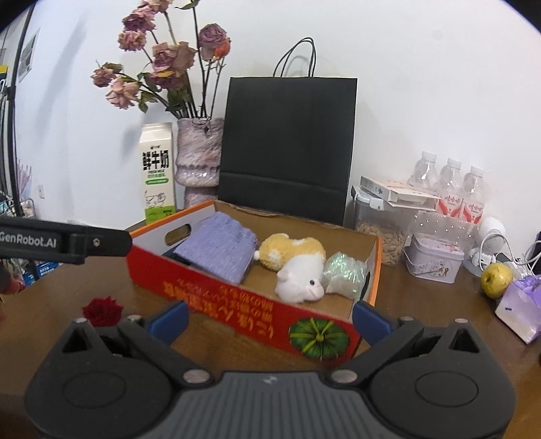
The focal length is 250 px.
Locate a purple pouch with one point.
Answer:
(521, 304)

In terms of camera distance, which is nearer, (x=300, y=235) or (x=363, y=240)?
(x=363, y=240)

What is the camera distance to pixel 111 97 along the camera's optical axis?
355 mm

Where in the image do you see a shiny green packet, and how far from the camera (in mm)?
[345,274], 319 mm

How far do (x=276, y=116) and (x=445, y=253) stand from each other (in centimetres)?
39.4

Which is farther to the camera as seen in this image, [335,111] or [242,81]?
[242,81]

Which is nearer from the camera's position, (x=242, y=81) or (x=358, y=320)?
(x=358, y=320)

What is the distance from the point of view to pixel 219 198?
1.663ft

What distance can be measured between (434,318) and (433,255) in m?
0.130

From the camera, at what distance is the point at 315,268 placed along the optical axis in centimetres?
33.1

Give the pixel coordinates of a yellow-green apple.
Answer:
(495, 279)

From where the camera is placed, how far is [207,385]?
53 mm

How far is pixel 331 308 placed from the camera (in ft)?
1.043

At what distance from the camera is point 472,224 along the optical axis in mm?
402

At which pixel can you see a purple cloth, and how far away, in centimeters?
(220,250), 35.4 centimeters

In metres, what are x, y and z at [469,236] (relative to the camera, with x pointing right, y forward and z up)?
(0.426, 0.418, 0.015)

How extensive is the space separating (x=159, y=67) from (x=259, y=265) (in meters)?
0.400

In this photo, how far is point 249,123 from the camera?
43.5cm

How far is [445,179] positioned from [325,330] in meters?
0.440

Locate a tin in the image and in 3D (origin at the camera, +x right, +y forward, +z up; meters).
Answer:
(433, 260), at (0.292, 0.385, -0.030)

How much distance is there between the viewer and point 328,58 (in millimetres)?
424

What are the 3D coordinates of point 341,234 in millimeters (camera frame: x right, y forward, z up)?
(116, 407, 15)

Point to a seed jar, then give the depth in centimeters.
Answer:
(382, 230), 41.5 centimeters
